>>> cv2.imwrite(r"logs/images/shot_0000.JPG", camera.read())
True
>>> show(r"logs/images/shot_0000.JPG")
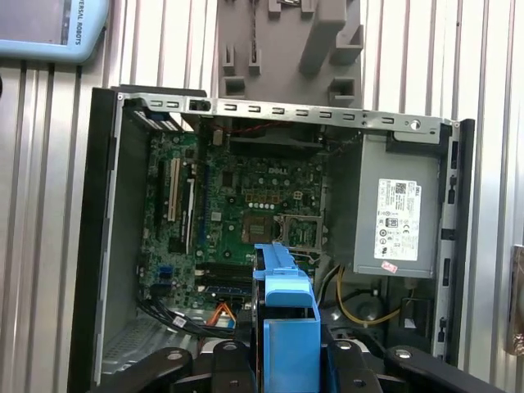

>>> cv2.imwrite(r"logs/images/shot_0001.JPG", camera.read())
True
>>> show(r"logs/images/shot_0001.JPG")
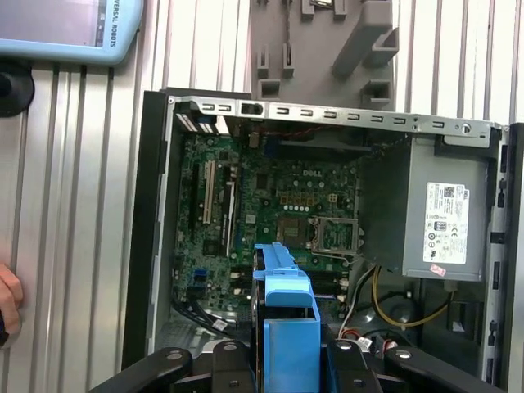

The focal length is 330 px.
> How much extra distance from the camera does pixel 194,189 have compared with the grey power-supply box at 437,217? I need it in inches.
5.2
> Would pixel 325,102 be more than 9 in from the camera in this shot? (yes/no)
yes
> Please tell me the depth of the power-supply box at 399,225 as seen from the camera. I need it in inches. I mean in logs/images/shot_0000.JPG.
12.4
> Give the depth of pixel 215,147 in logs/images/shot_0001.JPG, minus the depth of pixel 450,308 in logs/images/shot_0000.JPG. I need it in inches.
5.9
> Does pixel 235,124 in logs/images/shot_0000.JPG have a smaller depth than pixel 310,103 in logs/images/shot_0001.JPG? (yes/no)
yes
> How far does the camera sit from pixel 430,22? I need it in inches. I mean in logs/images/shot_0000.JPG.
19.1
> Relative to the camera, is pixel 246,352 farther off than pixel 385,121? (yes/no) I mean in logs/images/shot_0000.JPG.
no
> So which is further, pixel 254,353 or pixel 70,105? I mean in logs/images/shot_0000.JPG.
pixel 70,105
